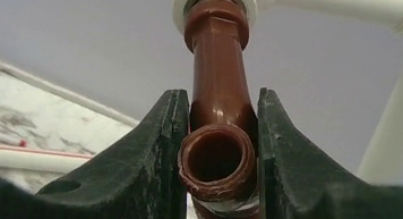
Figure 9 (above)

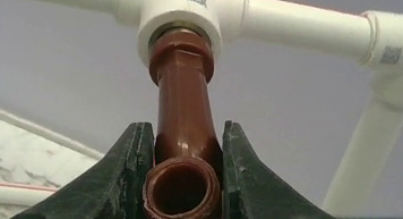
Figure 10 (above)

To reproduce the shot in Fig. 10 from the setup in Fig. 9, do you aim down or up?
up
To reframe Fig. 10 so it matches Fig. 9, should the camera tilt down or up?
down
